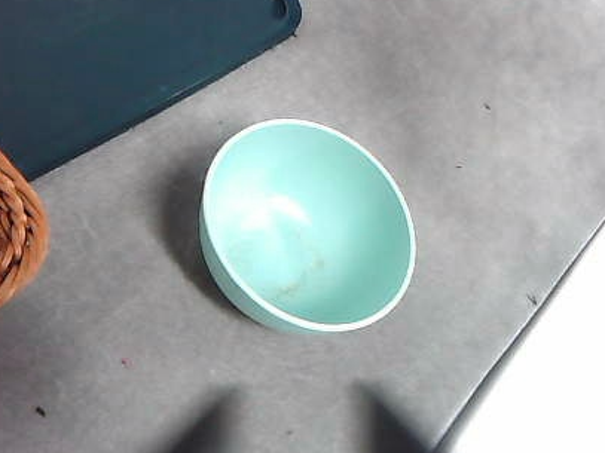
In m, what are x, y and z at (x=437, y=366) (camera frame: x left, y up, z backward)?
(-0.082, -0.085, -0.407)

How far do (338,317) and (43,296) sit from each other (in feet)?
0.496

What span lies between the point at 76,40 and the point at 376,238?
20.9 centimetres

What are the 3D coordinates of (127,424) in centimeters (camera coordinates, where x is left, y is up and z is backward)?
(8.3, -9.4, -31.8)

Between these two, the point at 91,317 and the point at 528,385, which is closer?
the point at 91,317

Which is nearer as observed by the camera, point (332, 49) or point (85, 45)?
point (85, 45)

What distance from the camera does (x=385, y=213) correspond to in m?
0.383

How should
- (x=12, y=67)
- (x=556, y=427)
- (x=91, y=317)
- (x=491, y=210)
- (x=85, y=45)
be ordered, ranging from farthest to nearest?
(x=491, y=210) > (x=556, y=427) > (x=85, y=45) > (x=12, y=67) > (x=91, y=317)

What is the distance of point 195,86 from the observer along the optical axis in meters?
0.417

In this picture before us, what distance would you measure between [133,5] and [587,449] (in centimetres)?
40.0

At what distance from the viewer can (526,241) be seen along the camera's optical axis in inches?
19.20

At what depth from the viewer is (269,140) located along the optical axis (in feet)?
1.224

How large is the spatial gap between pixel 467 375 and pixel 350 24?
0.883ft

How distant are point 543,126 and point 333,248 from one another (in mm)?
254

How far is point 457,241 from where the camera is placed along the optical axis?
1.507 feet

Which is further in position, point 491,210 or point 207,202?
point 491,210

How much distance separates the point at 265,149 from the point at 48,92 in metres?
0.122

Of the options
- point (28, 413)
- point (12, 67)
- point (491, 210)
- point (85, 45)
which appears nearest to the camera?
point (28, 413)

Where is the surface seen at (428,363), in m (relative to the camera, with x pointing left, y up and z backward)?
(-0.076, -0.083, -0.406)

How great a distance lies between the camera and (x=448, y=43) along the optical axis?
0.550 metres

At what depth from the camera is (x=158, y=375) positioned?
0.334 meters

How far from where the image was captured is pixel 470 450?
1.283ft

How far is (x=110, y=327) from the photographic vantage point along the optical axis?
33.4 centimetres
